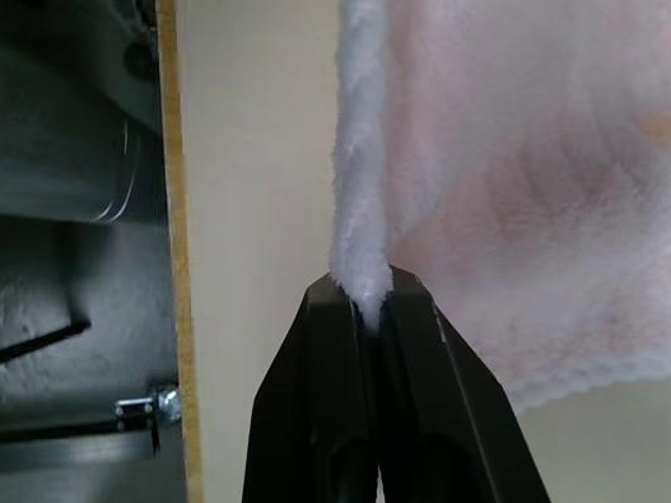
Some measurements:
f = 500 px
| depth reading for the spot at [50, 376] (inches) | 31 |
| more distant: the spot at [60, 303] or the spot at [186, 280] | spot at [60, 303] |
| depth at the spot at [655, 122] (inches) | 5 |
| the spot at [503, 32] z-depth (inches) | 5 |
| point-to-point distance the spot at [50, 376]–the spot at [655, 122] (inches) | 35 |
